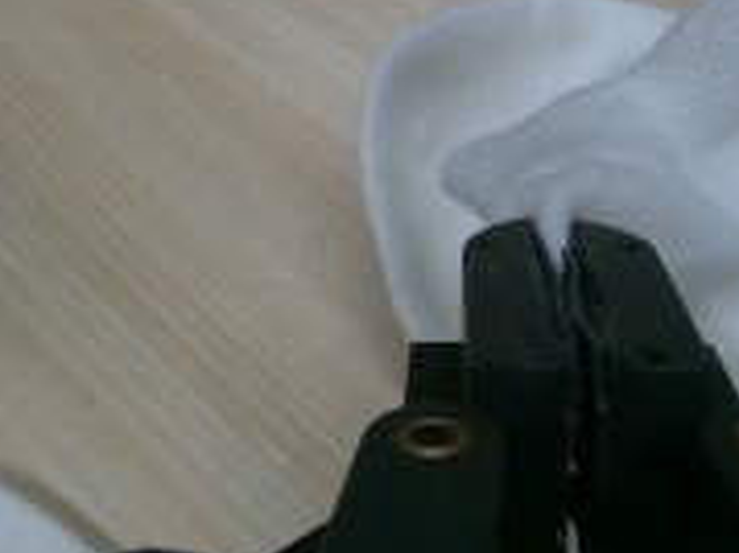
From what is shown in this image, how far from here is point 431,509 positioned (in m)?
0.063

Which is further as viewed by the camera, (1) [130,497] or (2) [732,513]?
(1) [130,497]

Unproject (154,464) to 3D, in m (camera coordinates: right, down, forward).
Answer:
(-0.031, 0.028, 0.139)

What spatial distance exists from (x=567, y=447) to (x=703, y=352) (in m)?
0.014

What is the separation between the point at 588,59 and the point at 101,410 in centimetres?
9.3

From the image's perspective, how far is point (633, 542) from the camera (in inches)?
2.96

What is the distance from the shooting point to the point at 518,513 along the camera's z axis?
0.077 m

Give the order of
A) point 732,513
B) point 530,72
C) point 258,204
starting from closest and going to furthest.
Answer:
point 732,513, point 530,72, point 258,204

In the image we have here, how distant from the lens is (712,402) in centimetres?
7.3

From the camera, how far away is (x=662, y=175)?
0.106 m

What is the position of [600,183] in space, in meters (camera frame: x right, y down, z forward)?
(0.027, -0.011, 0.103)

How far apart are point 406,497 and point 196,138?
4.25 inches

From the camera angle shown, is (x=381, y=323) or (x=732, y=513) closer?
(x=732, y=513)

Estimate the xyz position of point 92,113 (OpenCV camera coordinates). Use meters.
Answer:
(-0.048, -0.029, 0.164)

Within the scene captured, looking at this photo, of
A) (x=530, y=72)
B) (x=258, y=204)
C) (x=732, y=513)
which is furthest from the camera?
(x=258, y=204)

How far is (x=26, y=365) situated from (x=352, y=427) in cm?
5.3

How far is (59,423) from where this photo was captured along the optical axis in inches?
5.65

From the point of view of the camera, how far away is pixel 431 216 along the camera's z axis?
5.08 inches

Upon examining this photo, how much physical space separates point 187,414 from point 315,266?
30 mm

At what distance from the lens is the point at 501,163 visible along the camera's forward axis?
0.345 ft

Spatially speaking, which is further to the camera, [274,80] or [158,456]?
[274,80]

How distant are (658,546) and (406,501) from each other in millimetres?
26

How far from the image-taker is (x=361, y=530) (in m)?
0.061
